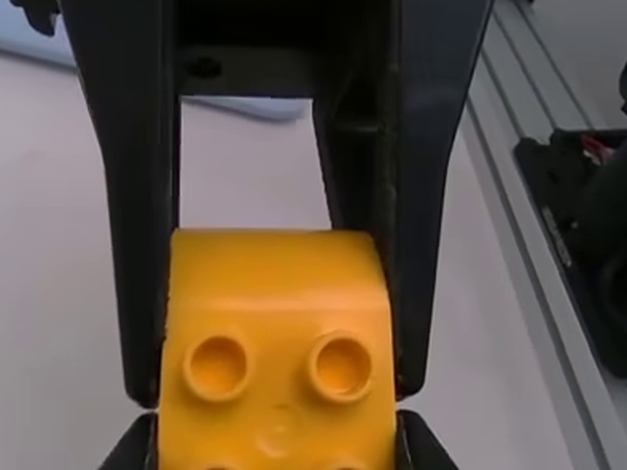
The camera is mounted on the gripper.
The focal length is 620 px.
* **the spot at (139, 21) z-depth:** 8.2 centimeters.
* **the spot at (615, 462) distance from viewpoint:** 33.7 centimeters.
* **the spot at (373, 467) camera depth:** 8.5 centimeters.
* **3D dist the spot at (478, 171) to the spot at (548, 305):** 14.0 centimeters.
* **the spot at (360, 450) depth (from camera):** 8.6 centimeters.
* **est. distance the spot at (307, 0) to the spot at (373, 467):** 8.1 centimeters.
* **the spot at (478, 171) distance from lens:** 50.7 centimeters.
* **camera distance difference the spot at (548, 305) vs the spot at (307, 0):** 28.9 centimeters.
